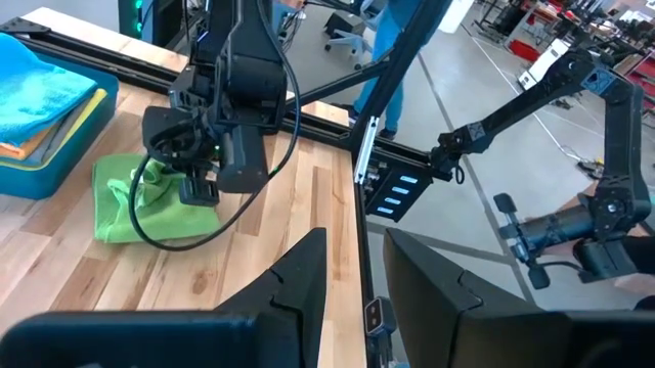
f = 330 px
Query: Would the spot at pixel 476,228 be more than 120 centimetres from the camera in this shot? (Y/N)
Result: Y
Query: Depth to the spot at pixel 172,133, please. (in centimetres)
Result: 40.6
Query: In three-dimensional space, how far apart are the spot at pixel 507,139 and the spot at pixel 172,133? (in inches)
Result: 145.3
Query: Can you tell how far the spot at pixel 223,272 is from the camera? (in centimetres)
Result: 48.5
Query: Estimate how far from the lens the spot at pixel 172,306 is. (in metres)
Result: 0.428
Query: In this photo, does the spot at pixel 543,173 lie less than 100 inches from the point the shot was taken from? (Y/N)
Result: N
